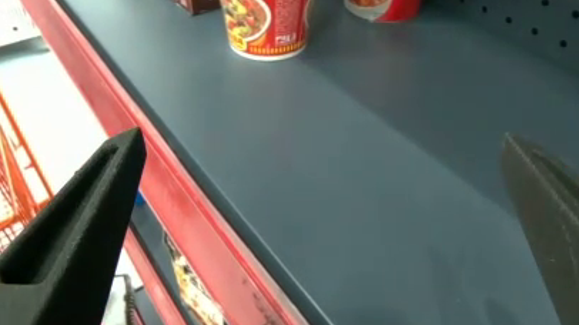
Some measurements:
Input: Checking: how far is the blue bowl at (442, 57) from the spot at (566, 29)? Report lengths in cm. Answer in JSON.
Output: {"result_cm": null}
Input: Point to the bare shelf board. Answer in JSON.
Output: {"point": [410, 188]}
